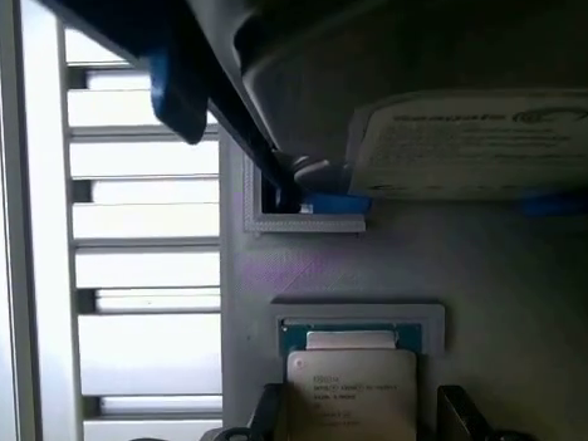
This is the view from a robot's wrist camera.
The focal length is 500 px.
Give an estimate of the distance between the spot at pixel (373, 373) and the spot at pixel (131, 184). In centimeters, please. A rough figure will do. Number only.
11
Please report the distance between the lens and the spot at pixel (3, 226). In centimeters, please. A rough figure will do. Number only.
18
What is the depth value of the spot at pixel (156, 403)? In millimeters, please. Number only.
181
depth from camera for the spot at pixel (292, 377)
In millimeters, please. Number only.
156
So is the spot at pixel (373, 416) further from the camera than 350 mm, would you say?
no
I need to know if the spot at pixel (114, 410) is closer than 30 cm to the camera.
yes
